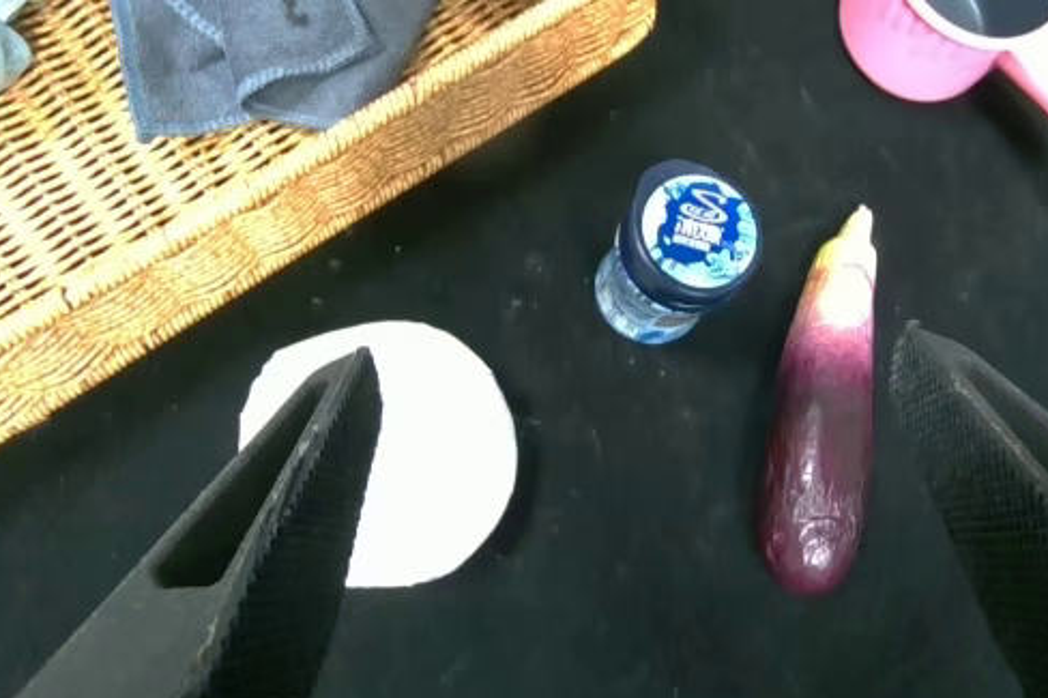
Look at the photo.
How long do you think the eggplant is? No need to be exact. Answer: 6 inches
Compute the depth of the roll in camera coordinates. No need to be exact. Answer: 10 inches
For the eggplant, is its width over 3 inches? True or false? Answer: false
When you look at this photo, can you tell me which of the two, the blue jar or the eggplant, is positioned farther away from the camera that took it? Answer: the eggplant
